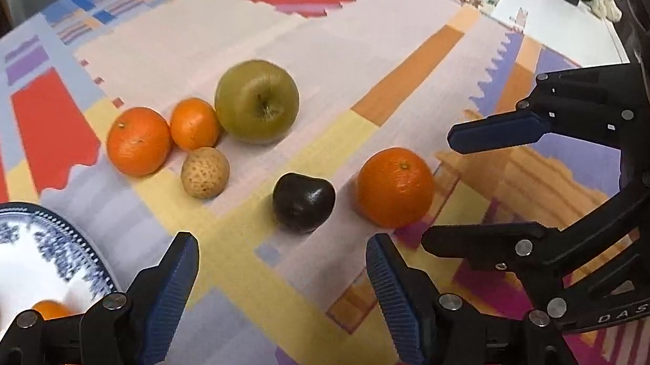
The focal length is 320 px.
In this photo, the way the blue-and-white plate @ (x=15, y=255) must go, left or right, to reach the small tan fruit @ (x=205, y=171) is right.
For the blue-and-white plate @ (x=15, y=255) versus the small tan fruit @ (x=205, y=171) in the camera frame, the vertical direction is down.
